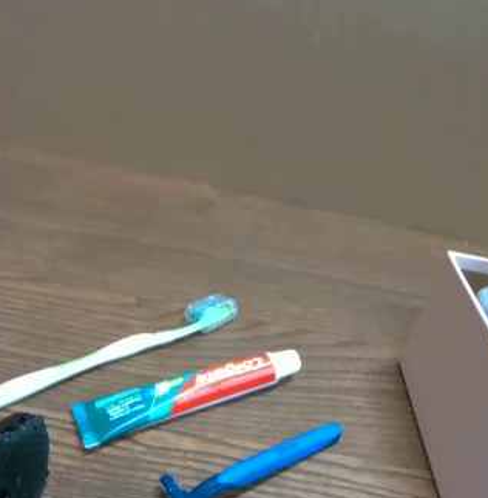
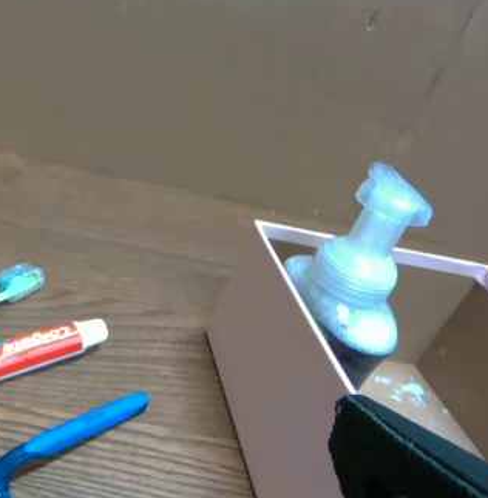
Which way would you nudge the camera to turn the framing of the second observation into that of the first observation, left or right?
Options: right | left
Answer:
left
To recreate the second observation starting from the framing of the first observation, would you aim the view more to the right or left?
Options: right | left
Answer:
right
